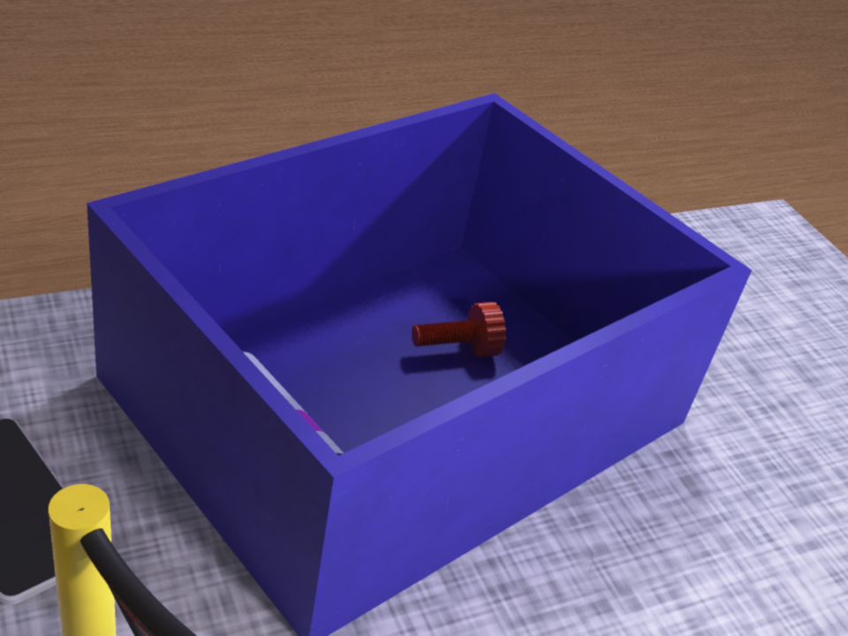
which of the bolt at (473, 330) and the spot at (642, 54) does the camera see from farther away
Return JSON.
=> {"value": "spot at (642, 54)"}
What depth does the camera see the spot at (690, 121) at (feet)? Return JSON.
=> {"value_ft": 9.4}
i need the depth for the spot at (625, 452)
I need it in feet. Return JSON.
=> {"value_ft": 2.9}
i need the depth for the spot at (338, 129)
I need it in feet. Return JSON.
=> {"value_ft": 8.4}
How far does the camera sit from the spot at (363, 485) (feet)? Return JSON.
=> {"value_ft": 2.0}
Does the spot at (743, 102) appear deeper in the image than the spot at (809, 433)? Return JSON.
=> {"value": true}
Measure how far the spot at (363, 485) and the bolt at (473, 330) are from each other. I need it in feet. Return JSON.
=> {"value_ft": 1.1}
